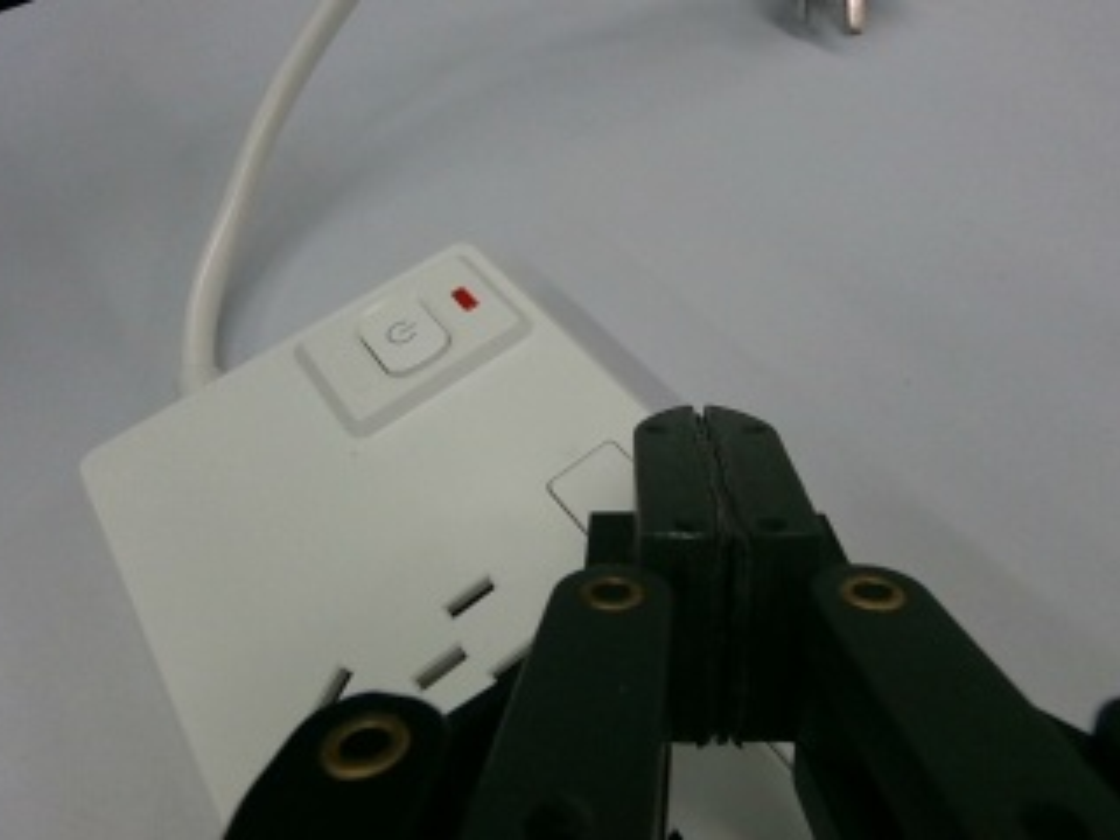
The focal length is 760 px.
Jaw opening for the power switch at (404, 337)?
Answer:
The power switch at (404, 337) measures 0.5 in across.
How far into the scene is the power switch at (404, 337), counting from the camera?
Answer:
From the lens, the power switch at (404, 337) is about 5.5 in away.
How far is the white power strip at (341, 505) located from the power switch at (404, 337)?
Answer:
The direct distance between the white power strip at (341, 505) and the power switch at (404, 337) works out to 1.3 in.
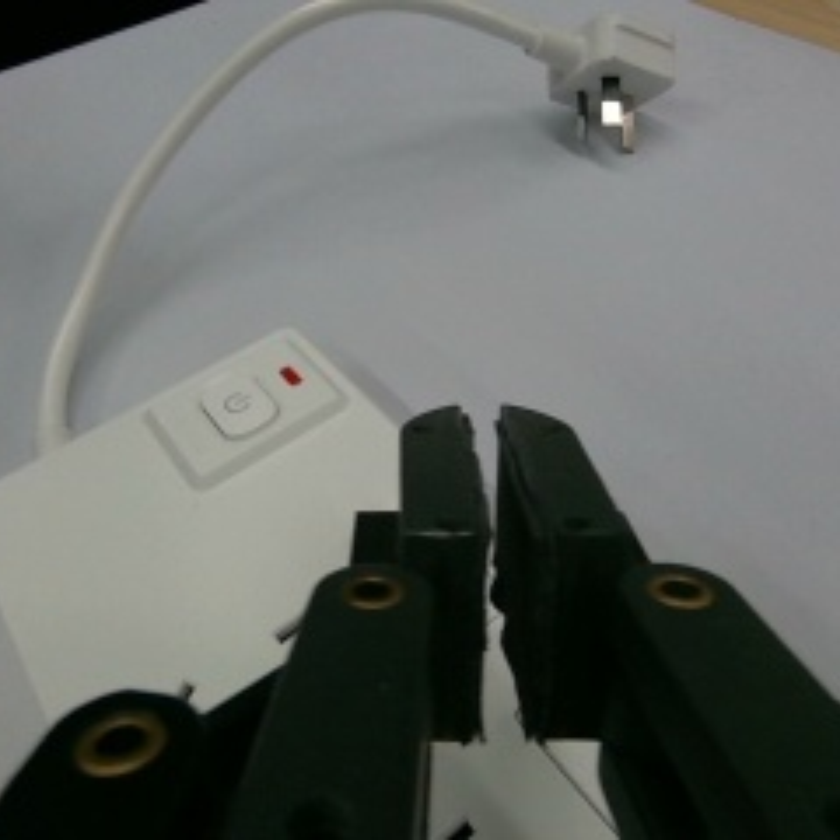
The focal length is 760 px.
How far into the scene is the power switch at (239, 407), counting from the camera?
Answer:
From the lens, the power switch at (239, 407) is about 6.5 in away.
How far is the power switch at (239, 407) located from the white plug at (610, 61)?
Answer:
The direct distance between the power switch at (239, 407) and the white plug at (610, 61) works out to 6.9 in.
